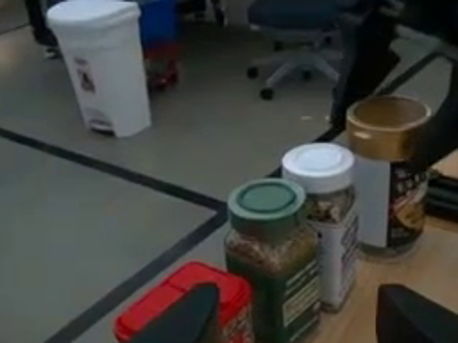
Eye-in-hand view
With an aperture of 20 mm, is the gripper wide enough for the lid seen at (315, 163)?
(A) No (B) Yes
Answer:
A
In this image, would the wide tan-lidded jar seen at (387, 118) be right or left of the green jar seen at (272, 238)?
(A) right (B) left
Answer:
A
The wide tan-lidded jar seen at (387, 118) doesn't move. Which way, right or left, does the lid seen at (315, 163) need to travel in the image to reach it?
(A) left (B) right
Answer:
B
